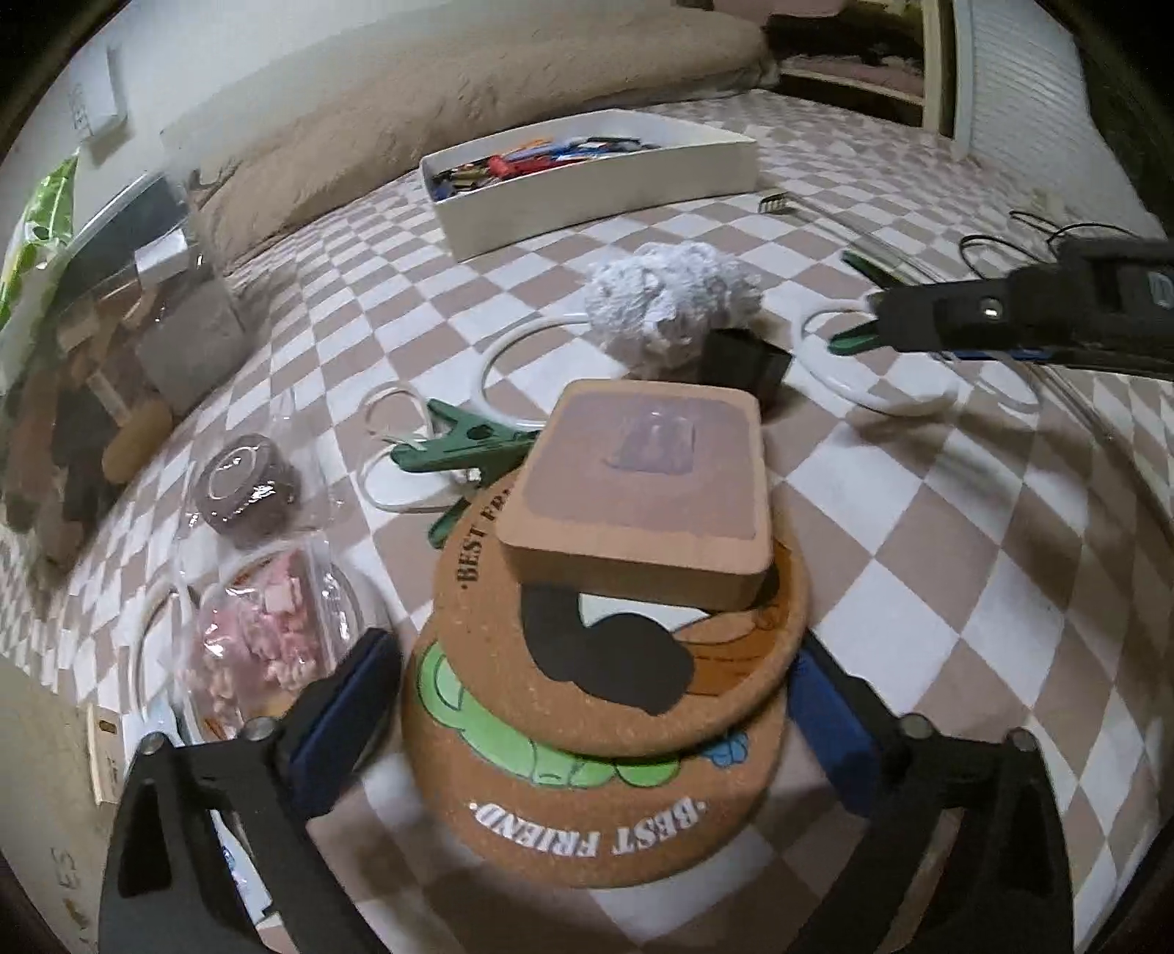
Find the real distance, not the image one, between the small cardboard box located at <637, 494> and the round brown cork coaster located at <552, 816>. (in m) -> 0.074
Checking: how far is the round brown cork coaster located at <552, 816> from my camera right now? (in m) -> 0.077
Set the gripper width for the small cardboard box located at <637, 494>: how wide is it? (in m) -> 0.061
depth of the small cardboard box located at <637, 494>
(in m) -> 0.104
